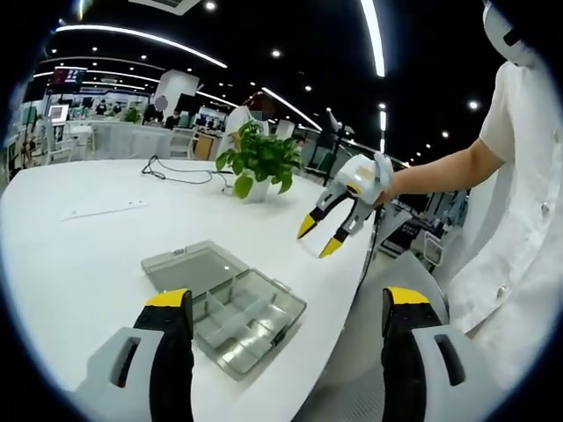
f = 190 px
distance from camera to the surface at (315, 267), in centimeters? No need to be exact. 46 cm
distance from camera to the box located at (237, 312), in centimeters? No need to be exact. 26 cm
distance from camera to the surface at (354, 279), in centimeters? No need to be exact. 46 cm
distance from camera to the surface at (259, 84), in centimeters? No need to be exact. 439 cm
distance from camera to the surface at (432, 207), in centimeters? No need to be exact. 376 cm
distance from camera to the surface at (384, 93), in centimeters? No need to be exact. 296 cm
